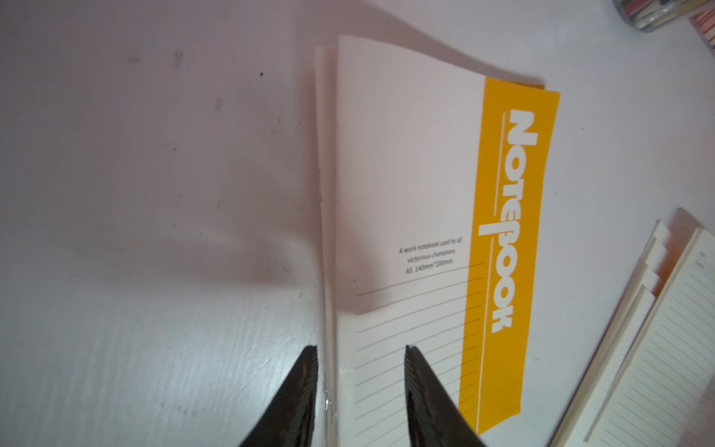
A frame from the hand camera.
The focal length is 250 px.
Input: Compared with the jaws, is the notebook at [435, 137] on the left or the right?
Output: right
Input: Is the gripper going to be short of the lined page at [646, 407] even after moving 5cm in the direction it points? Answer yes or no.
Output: yes
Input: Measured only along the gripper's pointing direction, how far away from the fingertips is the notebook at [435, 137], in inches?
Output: 2.5in
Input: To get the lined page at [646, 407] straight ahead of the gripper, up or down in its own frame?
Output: down
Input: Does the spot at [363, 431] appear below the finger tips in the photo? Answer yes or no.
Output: yes
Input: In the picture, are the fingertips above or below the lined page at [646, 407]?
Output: above
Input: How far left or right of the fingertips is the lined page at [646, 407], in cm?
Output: right: 29.0cm
